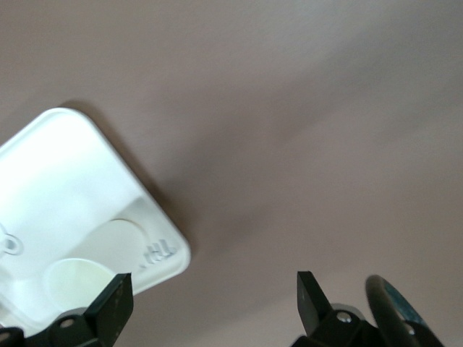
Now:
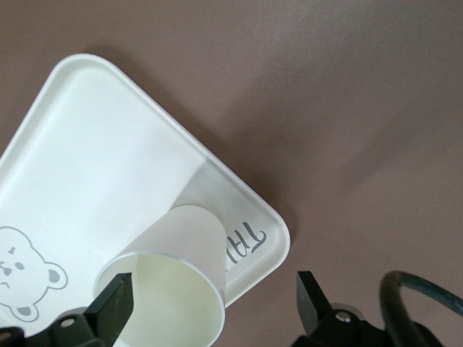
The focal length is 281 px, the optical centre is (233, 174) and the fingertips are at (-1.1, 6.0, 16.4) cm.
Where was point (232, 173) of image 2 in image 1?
[159, 207]
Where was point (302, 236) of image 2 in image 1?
[200, 256]
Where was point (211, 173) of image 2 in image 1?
[144, 203]
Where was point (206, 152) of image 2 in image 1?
[142, 190]
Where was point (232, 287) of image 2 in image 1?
[145, 279]
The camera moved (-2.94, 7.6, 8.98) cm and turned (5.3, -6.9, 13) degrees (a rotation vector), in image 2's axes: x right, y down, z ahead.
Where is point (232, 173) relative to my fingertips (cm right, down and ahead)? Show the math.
Match in image 1: (159, 207)
Lens distortion: small
Corrected for the turn = (159, 207) rotated by (-5.3, 6.9, -13) degrees = (205, 245)
Shift in y = 245 - 173 = 72 px
Pixels from centre = 245 - 174 = 71 px
Depth = (focal length * move down - pixels from centre * move ahead) / shift = (281 * 7.6 - 71 * 8.98) / 72 = (2135.6 - 637.58) / 72 = 1498.02 / 72 = 20.8 cm
Right of the camera = (x - centre x) * depth / focal length = (232 - 233) * 20.8 / 281 = -0.1 cm
Down from the camera = (y - centre y) * depth / focal length = (173 - 174) * 20.8 / 281 = -0.1 cm
From the fingertips = (right, down, depth) - fingertips = (-0.1, -0.1, 20.8) - (-1.1, 6.0, 16.4) = (1.0, -6.1, 4.4) cm
Between the fingers? no
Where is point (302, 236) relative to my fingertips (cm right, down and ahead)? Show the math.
Match in image 1: (200, 256)
Lens distortion: small
Corrected for the turn = (200, 256) rotated by (-5.3, 6.9, -13) degrees = (256, 286)
Shift in y = 286 - 236 = 50 px
Pixels from centre = 286 - 174 = 112 px
Depth = (focal length * move down - pixels from centre * move ahead) / shift = (281 * 7.6 - 112 * 8.98) / 50 = (2135.6 - 1005.76) / 50 = 1129.84 / 50 = 22.6 cm
Right of the camera = (x - centre x) * depth / focal length = (302 - 233) * 22.6 / 281 = 5.5 cm
Down from the camera = (y - centre y) * depth / focal length = (236 - 174) * 22.6 / 281 = 5.0 cm
From the fingertips = (right, down, depth) - fingertips = (5.5, 5.0, 22.6) - (-1.1, 6.0, 16.4) = (6.6, -1.0, 6.2) cm
Between the fingers? no
